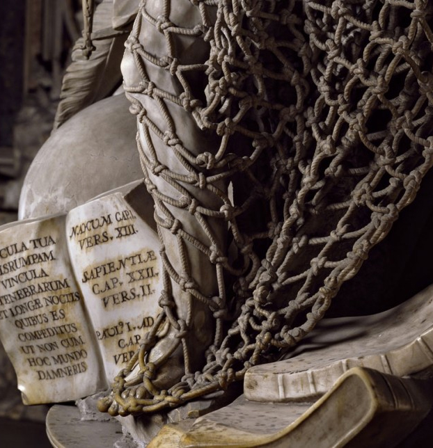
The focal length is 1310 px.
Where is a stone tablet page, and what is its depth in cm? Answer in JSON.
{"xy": [116, 272], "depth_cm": 205.4}
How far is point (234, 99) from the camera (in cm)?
177.0
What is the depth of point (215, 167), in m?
1.772
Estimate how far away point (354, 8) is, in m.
1.723
